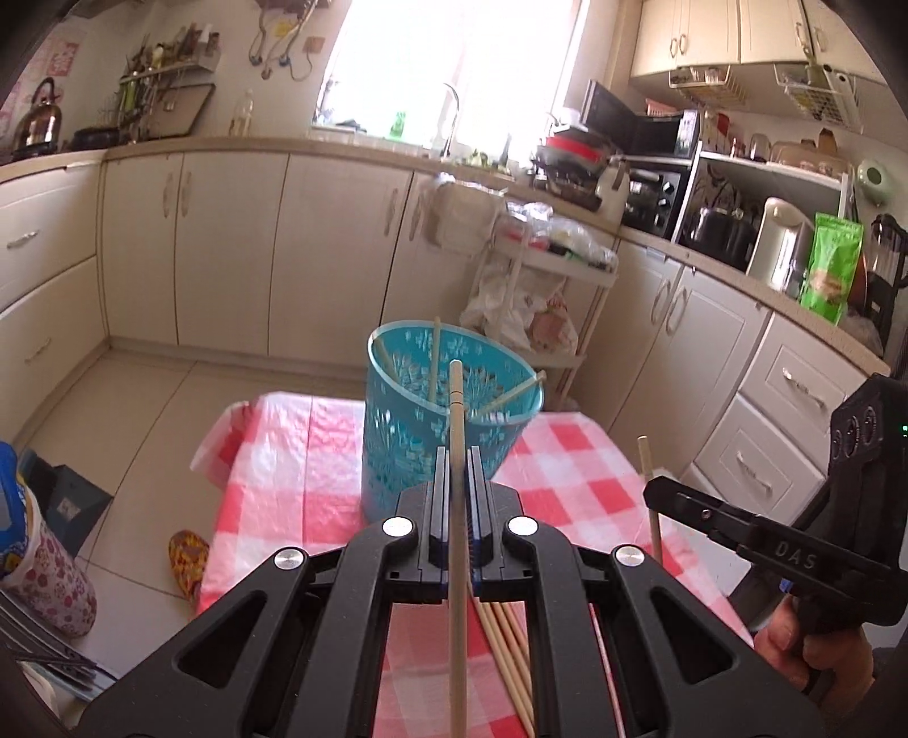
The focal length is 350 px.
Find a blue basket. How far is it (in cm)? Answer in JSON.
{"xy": [404, 431], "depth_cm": 21.4}
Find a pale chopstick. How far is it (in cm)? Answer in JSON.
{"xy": [503, 657], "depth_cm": 19.6}
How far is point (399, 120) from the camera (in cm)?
122.4
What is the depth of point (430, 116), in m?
1.267
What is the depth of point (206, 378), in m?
0.979
